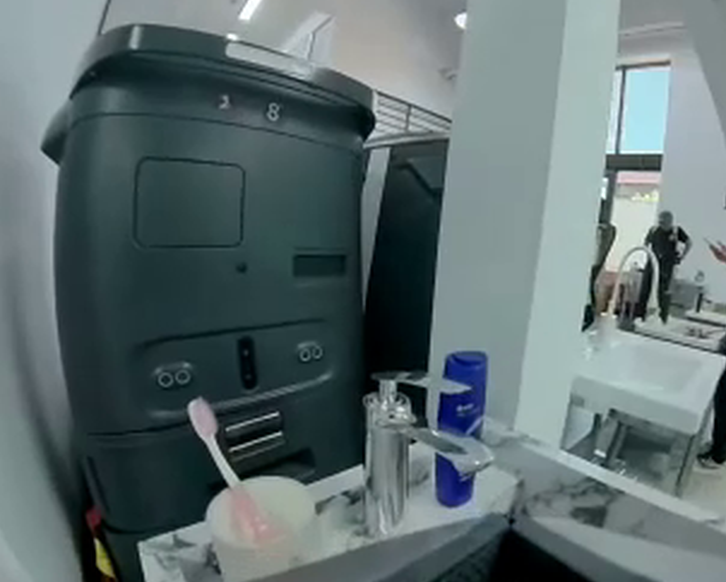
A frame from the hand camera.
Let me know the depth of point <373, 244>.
Maybe 103.6 cm.

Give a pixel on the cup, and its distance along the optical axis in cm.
<258, 508>, 26.4 cm

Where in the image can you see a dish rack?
The camera can't see the dish rack from here.

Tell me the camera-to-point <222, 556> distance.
The depth is 23.6 cm.

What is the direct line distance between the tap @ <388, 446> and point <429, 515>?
It comes to 12.3 cm.

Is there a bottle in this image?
yes

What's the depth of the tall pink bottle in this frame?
I don't see the tall pink bottle anywhere in the frame.

